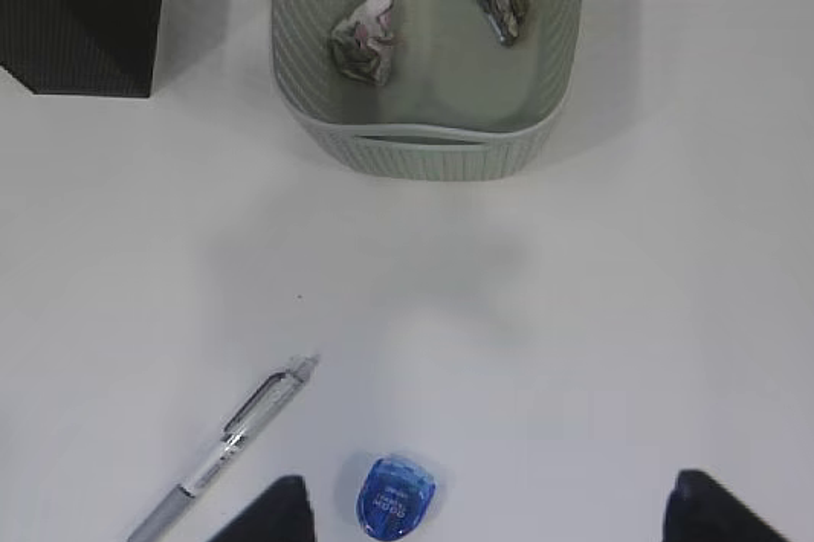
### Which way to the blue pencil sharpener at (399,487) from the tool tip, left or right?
Left.

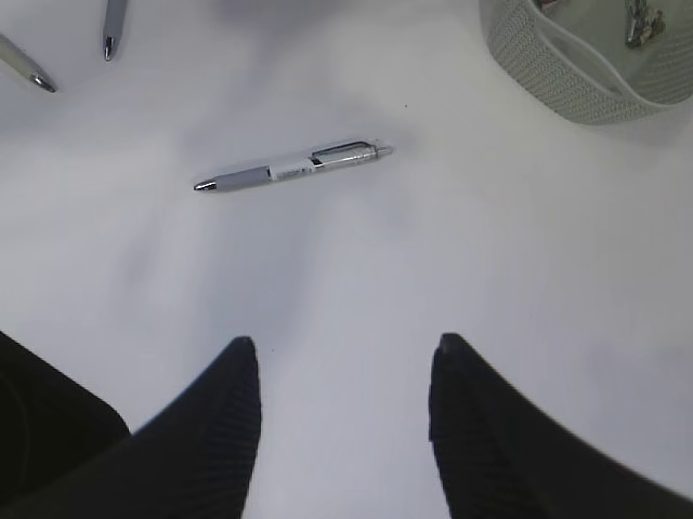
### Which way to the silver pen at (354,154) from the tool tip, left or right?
Right.

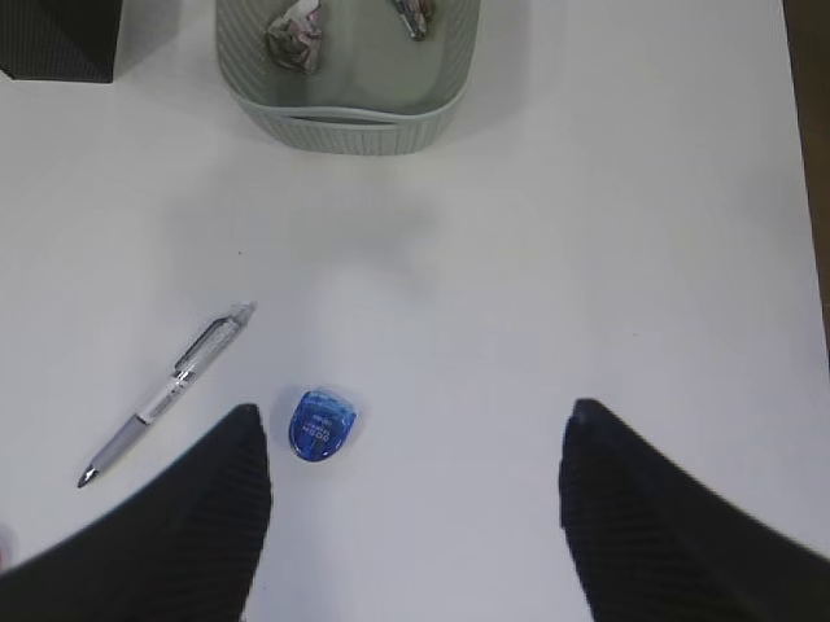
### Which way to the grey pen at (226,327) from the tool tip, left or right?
Left.

